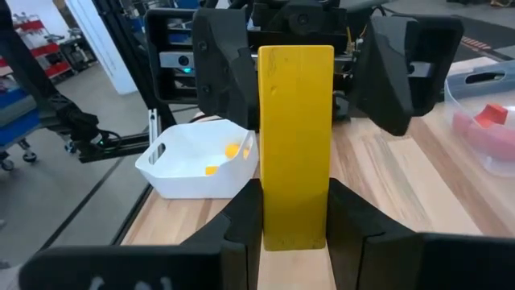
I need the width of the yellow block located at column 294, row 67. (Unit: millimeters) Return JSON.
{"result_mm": 24}

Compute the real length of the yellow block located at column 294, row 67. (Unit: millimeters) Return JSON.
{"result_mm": 72}

